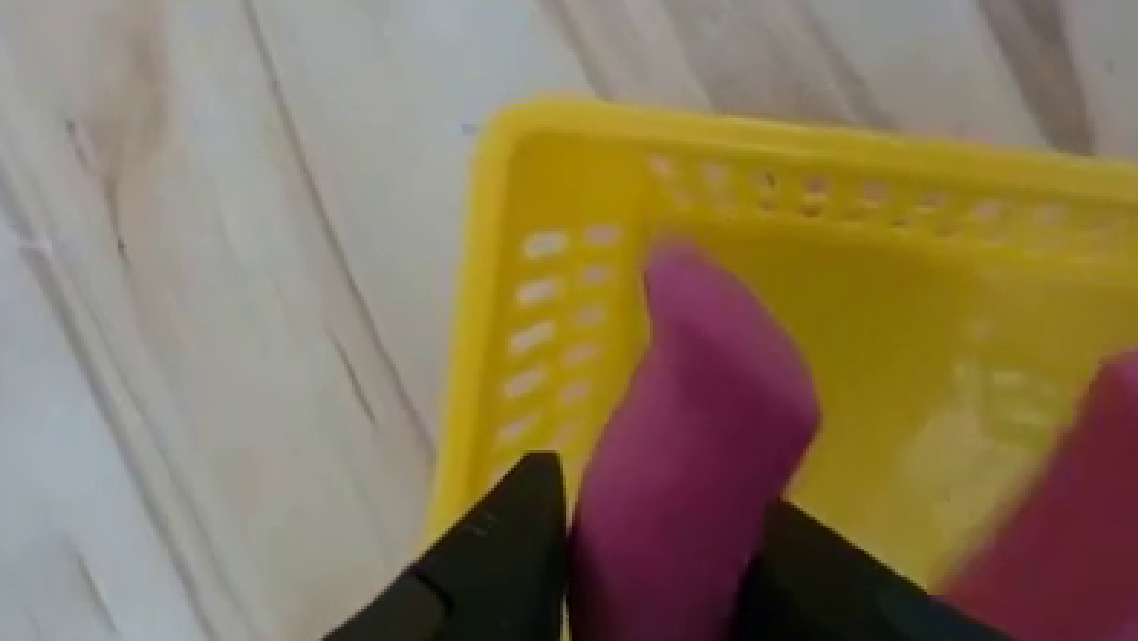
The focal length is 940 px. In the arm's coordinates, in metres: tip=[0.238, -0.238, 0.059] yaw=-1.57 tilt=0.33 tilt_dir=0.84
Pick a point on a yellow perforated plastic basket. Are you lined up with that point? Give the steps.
Yellow perforated plastic basket: pixel (593, 301)
Where the gripper would land: (626, 490)
Error right in the image ≈ -0.014 m
Error up in the image ≈ 0.017 m
Image right, in the arm's axes = (cos(yaw), sin(yaw)) = (cos(-1.57), sin(-1.57)) = (0.001, -1.000)
Image up, in the arm's axes = (-sin(yaw), cos(yaw)) = (1.000, 0.001)
Move = error right · image right + error up · image up = -0.014 · (0.001, -1.000) + 0.017 · (1.000, 0.001) = (0.017, 0.014) m
Goal = tip + move = (0.238, -0.238) + (0.017, 0.014) = (0.255, -0.224) m
Length of the move = √(0.017² + 0.014²) = 0.022 m
Lined up (within 0.02 m)? 0.022 ≥ 0.02, so no
